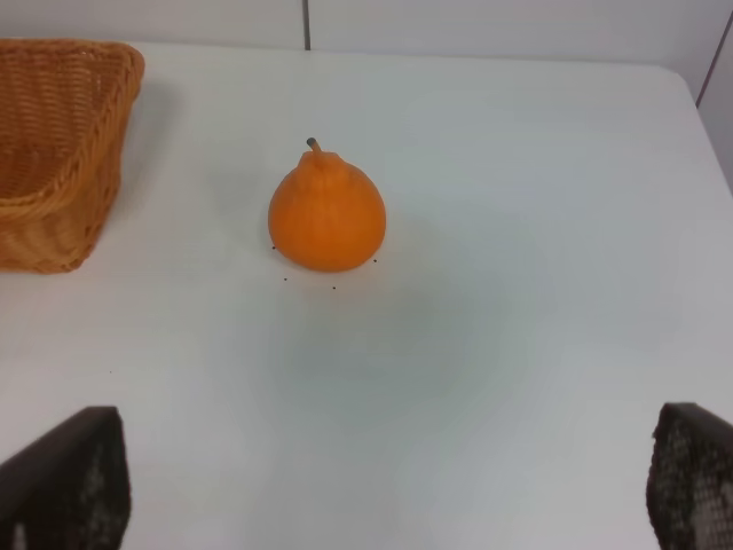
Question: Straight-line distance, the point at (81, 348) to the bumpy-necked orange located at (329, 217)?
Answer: 18.7cm

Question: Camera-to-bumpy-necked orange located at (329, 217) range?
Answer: 46.3cm

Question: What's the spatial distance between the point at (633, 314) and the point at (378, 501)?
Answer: 21.8cm

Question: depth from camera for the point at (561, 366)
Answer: 44.3cm

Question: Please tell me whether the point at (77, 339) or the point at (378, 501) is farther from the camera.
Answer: The point at (77, 339)

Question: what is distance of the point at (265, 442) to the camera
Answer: 41.2cm

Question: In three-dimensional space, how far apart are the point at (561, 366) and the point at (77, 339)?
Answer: 32.2cm

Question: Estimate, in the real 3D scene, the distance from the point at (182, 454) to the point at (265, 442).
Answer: 4.8cm

